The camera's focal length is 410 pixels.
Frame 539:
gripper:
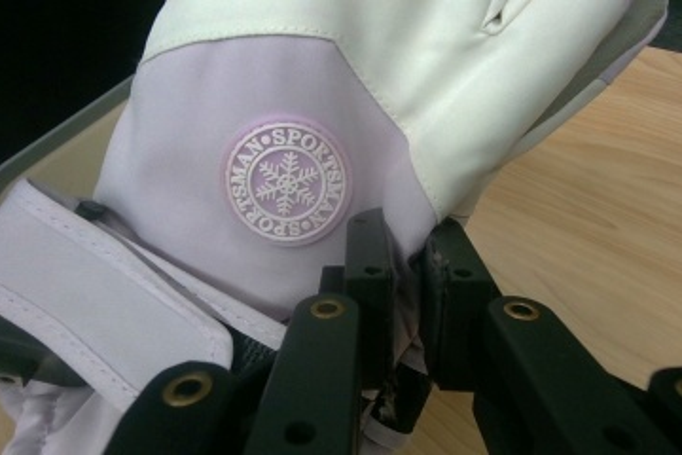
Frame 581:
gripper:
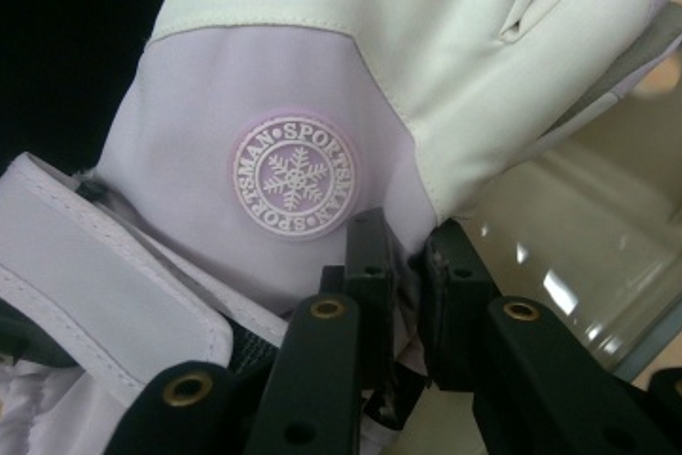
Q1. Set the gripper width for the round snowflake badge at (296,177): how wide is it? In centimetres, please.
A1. 2.7

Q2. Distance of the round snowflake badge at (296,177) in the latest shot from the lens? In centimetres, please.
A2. 9.3

